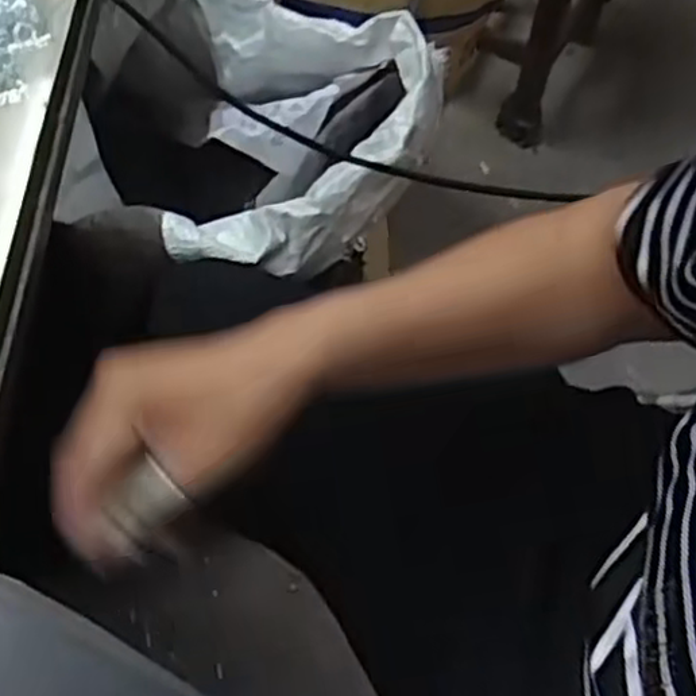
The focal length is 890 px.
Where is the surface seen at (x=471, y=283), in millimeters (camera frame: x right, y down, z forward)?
(59, -32, 445)

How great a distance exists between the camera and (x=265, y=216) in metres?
0.615

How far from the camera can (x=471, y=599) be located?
19.98 inches

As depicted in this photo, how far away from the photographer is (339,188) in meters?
0.610

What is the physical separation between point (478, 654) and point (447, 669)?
0.018 metres

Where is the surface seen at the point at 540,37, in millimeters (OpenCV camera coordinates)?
(332, -541, 1544)

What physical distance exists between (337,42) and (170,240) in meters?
0.207

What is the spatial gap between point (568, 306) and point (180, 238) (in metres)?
0.279

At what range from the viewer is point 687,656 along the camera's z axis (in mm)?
323

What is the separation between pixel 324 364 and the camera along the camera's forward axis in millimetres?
414

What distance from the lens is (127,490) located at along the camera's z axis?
387 mm

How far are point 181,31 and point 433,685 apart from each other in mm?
539

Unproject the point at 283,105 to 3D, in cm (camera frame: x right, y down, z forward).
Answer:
(-4.8, -18.4, 65.7)

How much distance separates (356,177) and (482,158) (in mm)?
1028

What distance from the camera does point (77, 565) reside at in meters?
0.399

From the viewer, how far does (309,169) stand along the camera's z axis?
67.1cm

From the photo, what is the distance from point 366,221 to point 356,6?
14.63 inches

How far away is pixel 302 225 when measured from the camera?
0.611m
